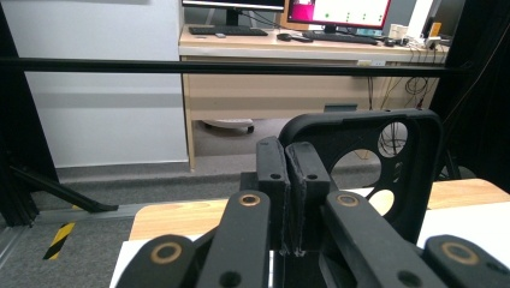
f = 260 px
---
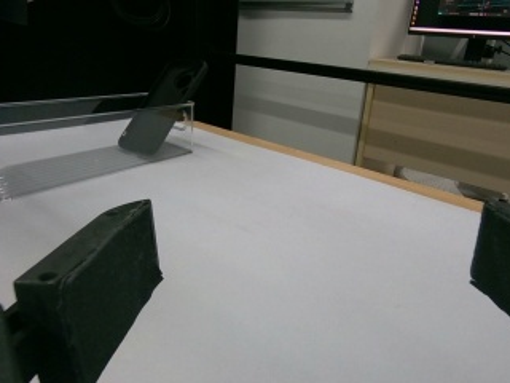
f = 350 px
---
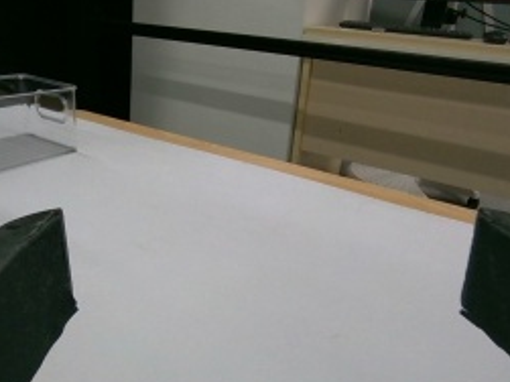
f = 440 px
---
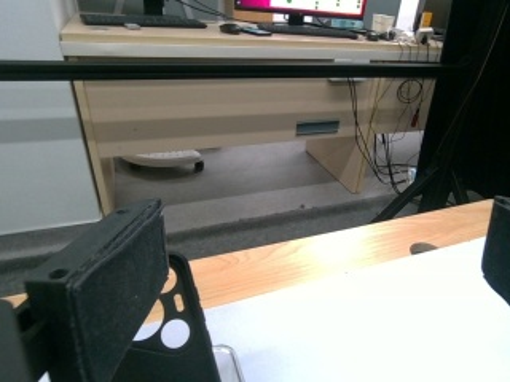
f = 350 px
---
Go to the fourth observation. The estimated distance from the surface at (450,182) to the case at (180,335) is 151 cm.
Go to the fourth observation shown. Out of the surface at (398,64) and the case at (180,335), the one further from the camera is the surface at (398,64).
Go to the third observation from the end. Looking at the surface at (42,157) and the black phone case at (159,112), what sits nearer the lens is the surface at (42,157).
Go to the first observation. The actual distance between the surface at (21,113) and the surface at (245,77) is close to 96 cm.
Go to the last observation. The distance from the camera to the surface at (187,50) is 117 cm.
